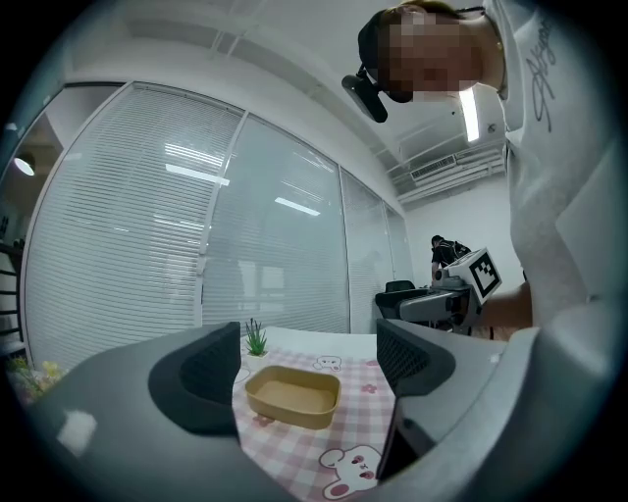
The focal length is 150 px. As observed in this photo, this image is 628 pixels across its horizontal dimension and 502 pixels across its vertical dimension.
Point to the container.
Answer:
(292,396)

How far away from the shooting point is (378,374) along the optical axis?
0.291 metres

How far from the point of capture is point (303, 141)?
1256mm

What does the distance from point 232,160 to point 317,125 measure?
52.24 inches

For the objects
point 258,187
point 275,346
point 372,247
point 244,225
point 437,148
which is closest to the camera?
point 275,346

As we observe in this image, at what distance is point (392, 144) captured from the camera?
85.66 inches

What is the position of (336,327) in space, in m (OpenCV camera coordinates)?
(0.180, 0.609, 1.066)

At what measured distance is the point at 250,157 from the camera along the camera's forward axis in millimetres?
885

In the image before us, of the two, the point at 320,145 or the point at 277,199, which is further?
the point at 320,145

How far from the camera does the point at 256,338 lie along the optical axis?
1.132ft

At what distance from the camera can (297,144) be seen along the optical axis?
1.218m

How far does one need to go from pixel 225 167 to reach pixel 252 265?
24.56 inches

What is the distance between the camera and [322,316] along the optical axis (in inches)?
39.64

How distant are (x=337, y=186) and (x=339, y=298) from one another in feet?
3.597

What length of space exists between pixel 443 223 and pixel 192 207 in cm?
376.5

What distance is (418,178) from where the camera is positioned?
2.311m

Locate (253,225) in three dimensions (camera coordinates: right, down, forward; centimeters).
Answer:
(-34.4, -13.9, 82.2)

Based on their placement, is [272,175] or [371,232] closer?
[272,175]
